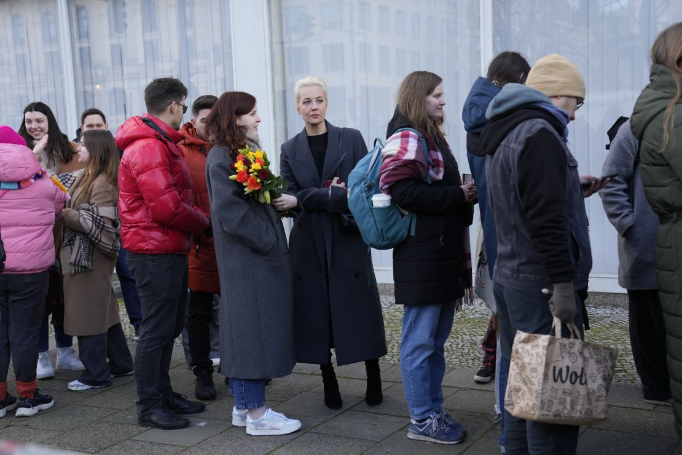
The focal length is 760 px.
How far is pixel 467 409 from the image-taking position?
4.55m

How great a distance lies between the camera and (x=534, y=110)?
311 cm

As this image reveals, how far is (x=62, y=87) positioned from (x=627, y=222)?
325 inches

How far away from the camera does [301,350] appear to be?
15.3ft

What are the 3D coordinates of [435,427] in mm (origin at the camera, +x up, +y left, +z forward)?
(-1056, -498, 4035)

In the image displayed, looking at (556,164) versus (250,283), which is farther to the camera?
(250,283)

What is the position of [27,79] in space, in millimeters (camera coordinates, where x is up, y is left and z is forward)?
(2051, 4335, 10562)

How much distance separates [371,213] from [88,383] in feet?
8.74

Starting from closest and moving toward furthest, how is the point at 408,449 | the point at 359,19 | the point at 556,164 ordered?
the point at 556,164, the point at 408,449, the point at 359,19

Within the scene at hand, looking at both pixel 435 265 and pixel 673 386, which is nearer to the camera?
pixel 673 386

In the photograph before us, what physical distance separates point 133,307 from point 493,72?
12.6 feet

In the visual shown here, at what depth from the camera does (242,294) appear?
4289 mm

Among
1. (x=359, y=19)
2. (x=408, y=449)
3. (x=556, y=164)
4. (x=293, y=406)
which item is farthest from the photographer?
(x=359, y=19)

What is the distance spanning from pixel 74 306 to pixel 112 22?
18.5ft

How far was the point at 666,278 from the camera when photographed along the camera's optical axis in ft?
10.6

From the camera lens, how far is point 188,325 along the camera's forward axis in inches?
204

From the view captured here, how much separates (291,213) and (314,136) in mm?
608

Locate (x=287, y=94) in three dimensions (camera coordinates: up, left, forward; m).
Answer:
(1.55, 0.63, 8.90)

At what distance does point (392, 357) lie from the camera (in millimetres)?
5816

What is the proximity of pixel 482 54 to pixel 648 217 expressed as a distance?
12.2 ft

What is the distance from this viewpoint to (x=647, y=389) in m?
4.44

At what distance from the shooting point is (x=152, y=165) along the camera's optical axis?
4.37 meters

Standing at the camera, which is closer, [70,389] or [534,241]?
[534,241]
